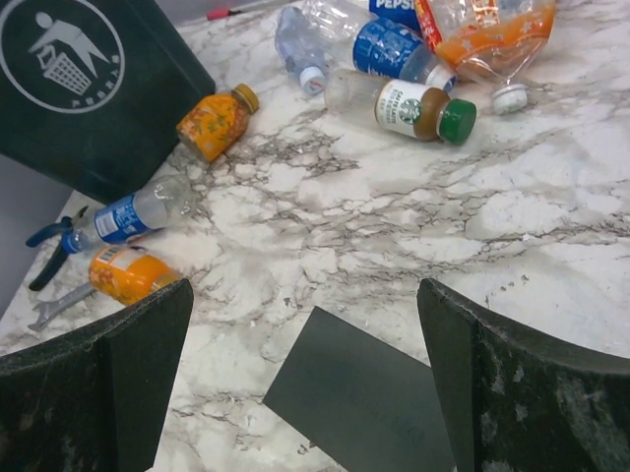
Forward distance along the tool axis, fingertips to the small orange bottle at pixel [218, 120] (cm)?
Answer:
Looks like 37.3 centimeters.
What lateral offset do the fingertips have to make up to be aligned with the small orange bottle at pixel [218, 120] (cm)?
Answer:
For the small orange bottle at pixel [218, 120]: 12.6 centimeters left.
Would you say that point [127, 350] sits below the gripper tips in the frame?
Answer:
Yes.
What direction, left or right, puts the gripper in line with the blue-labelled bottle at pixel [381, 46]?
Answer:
The answer is right.
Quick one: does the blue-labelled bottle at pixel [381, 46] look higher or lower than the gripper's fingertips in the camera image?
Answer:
The blue-labelled bottle at pixel [381, 46] is higher in the camera image.
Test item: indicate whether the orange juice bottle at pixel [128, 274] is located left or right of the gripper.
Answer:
I'm going with left.
